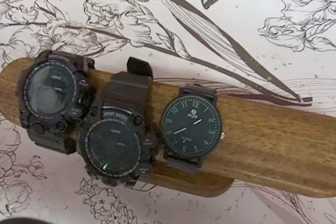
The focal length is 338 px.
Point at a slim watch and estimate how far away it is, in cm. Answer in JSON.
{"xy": [191, 127], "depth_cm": 21.8}
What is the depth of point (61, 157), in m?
0.32
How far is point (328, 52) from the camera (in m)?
0.34
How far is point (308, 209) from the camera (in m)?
0.28
